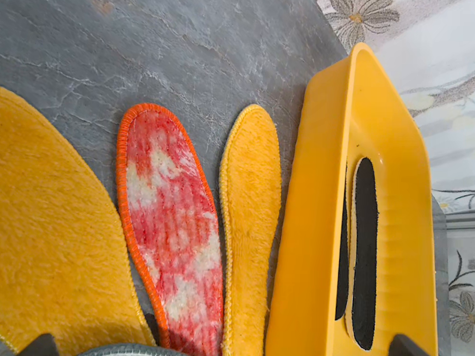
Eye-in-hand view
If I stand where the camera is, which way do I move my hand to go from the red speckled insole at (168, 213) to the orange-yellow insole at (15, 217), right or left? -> left
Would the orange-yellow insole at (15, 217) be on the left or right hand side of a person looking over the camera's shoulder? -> left
